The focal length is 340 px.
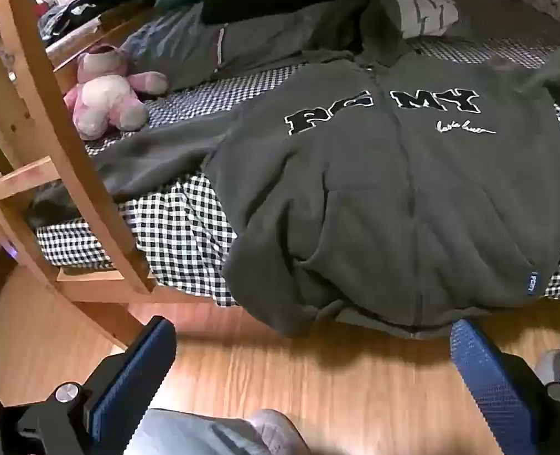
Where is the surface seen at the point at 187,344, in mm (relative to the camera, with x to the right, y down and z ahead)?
(-277, 338, 931)

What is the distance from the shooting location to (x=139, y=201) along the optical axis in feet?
1.640

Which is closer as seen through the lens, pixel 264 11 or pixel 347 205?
pixel 347 205

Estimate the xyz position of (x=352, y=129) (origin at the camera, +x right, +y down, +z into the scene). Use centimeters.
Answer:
(9.7, -13.3, 44.2)

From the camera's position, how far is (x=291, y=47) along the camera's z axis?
0.802 m

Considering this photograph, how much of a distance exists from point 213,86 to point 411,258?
0.677 meters

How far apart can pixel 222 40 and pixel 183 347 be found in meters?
0.880

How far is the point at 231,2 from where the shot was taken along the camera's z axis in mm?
859

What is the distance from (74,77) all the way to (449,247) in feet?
3.259

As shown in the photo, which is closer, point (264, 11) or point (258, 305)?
point (258, 305)

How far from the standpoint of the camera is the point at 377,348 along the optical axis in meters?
0.782

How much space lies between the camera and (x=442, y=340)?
74.4cm

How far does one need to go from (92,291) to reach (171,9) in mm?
1004

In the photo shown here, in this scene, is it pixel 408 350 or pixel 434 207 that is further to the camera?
pixel 408 350

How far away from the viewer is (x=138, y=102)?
699 millimetres

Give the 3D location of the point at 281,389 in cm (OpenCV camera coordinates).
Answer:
(-0.2, 40.1, 77.4)

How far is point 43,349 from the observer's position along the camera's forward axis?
3.219ft

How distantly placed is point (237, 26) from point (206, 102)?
31.7 cm

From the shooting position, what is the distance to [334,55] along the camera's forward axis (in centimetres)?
63.9

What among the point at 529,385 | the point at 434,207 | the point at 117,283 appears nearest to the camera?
the point at 529,385

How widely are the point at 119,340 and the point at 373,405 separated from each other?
0.673m

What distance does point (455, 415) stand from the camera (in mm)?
607

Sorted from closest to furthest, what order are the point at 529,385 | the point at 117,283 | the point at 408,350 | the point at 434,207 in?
the point at 529,385, the point at 434,207, the point at 117,283, the point at 408,350
